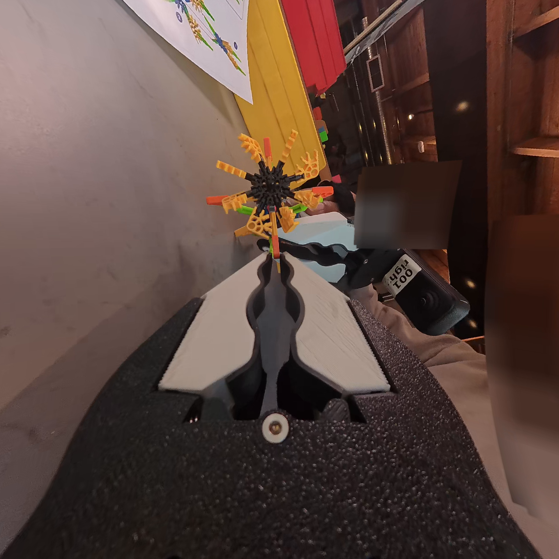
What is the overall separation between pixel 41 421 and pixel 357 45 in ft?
3.99

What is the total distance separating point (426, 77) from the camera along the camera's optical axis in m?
4.13

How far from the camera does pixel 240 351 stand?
74 mm

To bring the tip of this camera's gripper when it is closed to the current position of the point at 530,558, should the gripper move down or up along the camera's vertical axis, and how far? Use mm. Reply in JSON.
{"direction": "down", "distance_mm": 61}

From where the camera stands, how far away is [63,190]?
0.09 m

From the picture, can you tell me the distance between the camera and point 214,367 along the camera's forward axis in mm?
69

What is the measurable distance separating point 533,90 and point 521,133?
449 millimetres

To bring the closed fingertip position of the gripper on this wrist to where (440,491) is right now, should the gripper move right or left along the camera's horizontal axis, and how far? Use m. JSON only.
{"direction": "right", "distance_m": 0.030}

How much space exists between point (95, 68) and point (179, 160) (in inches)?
2.38

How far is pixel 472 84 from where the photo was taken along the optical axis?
2966 mm

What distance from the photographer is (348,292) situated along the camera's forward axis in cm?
40.3

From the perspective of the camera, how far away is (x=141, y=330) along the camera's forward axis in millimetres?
107

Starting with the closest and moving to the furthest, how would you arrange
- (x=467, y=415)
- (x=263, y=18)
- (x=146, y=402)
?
(x=146, y=402)
(x=467, y=415)
(x=263, y=18)

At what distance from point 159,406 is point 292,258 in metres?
0.09

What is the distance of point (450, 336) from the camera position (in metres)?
0.40

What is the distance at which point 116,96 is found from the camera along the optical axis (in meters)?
0.13

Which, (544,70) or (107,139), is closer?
(107,139)

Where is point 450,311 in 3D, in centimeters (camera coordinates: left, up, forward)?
(-13.9, -2.6, 19.1)

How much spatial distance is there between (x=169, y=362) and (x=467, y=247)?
5123mm

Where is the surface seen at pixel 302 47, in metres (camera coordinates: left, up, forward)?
(-0.054, 0.553, 0.559)

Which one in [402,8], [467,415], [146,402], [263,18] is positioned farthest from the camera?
[402,8]

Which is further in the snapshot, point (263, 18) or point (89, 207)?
point (263, 18)

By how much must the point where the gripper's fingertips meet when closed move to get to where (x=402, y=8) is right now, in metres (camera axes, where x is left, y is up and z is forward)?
(-0.435, 0.946, 0.680)

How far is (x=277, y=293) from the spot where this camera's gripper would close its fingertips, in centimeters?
14.6

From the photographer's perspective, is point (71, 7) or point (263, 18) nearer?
point (71, 7)

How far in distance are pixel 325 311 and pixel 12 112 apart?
0.443 ft

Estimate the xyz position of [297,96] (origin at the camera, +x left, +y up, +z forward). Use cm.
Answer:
(-2.6, 27.0, 34.7)
